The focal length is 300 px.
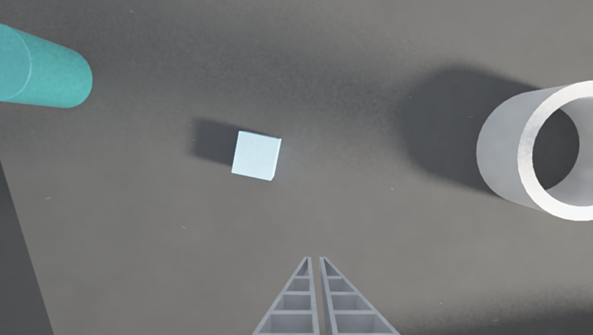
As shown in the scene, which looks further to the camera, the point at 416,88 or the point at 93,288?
the point at 93,288

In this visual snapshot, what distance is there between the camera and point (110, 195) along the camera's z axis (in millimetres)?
260

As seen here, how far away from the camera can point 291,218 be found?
26.0cm

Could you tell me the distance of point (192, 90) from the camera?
0.814 ft

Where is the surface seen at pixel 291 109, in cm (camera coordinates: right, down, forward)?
(-0.4, -4.9, 24.9)

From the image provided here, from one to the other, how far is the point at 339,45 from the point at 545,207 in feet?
0.627

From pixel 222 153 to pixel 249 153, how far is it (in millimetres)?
38

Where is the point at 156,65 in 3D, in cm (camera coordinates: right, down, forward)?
(-11.6, -8.4, 24.6)

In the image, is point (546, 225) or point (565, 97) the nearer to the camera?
point (565, 97)

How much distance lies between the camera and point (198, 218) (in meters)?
0.261

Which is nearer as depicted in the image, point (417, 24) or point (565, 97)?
point (565, 97)

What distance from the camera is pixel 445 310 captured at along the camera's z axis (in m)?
0.267

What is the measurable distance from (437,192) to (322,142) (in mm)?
108

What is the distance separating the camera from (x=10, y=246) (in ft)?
3.592

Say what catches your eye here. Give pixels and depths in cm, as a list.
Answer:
- block (256, 155): 22.8 cm
- cylinder (40, 71): 19.9 cm

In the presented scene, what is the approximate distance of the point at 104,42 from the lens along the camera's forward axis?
24.5 centimetres

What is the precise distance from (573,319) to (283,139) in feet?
1.003

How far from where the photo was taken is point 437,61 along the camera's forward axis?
0.243 m
